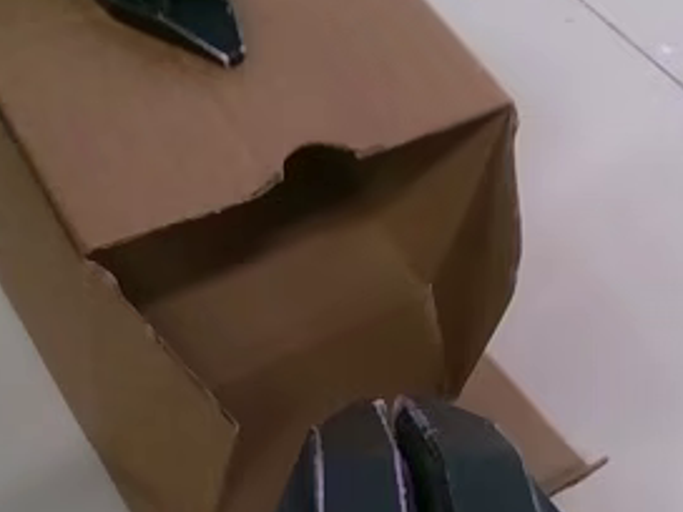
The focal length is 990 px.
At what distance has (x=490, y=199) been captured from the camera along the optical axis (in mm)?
218

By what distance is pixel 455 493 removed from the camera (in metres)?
0.07

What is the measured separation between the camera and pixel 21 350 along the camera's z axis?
0.783 ft

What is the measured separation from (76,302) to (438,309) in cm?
9.7

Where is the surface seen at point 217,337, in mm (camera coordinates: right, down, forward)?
(-31, 20, 246)

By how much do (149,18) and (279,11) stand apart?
31 millimetres

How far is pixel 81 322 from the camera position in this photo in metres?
0.20

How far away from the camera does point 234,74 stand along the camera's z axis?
0.21 meters

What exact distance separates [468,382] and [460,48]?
0.252 ft

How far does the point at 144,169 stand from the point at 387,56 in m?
0.06

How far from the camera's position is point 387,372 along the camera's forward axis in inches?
9.64

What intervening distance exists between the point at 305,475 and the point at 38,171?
5.23 inches

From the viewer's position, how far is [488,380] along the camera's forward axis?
23.9cm

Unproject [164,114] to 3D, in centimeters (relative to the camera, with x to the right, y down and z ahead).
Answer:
(-3.6, -2.8, 20.3)

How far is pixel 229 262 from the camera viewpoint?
0.854 feet

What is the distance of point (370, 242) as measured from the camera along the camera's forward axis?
0.27 meters

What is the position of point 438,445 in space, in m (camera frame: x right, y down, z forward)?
(0.007, 0.015, 0.075)
